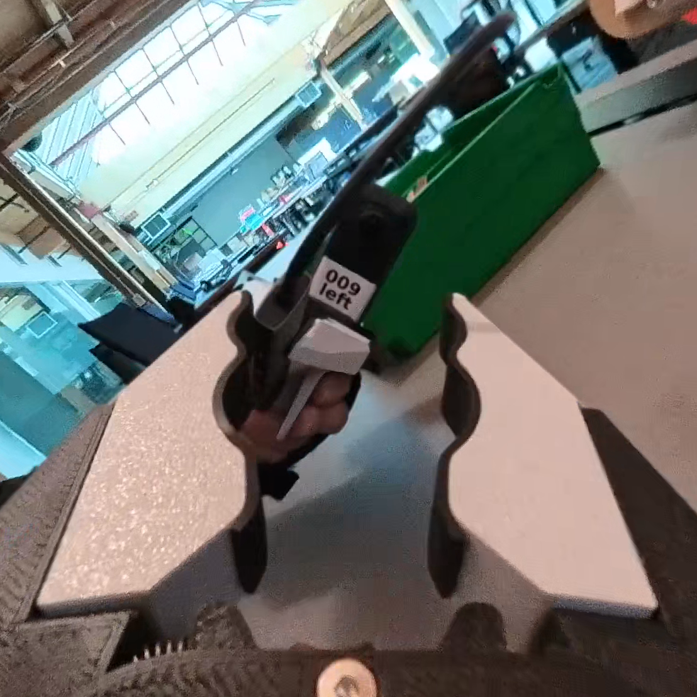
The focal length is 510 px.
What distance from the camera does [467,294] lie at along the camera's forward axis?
17.40 inches

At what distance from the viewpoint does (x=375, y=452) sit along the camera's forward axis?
36.0 centimetres

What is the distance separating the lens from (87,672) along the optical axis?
5.5 cm

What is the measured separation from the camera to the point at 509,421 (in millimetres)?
88

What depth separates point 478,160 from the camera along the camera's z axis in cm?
41.9

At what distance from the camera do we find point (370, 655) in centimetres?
5.3

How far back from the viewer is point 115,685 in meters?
0.051

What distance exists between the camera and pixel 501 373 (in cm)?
9.9
